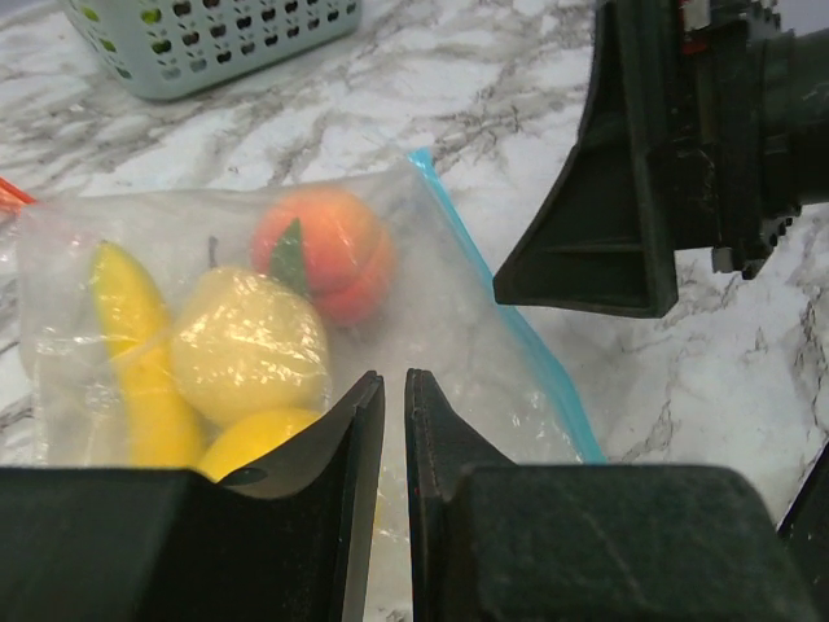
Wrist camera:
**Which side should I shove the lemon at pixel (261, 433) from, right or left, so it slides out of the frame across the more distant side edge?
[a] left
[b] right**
a

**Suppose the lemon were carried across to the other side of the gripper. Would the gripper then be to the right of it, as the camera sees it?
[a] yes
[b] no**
b

